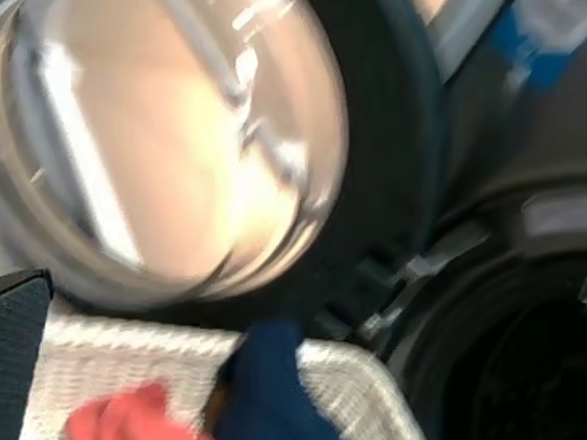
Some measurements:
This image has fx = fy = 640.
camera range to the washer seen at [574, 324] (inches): 16.2
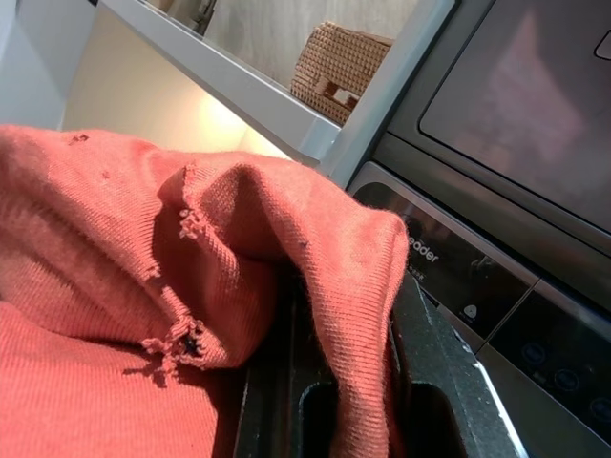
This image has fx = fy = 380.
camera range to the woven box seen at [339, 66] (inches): 22.6
